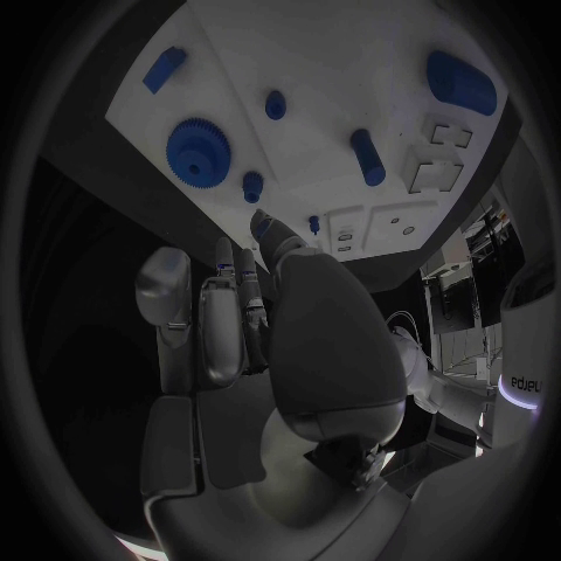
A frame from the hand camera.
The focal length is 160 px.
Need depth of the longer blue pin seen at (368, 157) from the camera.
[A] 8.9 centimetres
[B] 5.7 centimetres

A

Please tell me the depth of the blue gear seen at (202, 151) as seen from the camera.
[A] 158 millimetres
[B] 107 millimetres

B

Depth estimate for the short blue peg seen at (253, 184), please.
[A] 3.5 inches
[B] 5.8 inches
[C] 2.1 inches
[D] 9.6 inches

B

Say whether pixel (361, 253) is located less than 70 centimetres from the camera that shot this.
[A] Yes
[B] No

A

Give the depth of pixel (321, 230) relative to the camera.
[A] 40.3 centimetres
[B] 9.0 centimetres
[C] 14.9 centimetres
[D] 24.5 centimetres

D

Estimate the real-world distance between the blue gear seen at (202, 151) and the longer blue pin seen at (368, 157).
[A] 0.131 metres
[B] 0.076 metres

A

